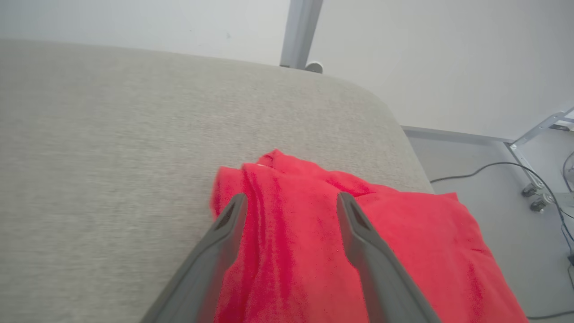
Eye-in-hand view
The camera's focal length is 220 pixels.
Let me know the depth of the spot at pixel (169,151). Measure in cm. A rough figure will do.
21 cm
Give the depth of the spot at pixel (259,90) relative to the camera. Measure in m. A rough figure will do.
0.30 m
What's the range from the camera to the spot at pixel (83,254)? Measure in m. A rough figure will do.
0.14 m
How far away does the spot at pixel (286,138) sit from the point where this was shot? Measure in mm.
253 mm
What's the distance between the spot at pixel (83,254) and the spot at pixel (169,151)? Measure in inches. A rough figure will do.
4 in
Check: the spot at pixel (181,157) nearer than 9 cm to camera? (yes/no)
No
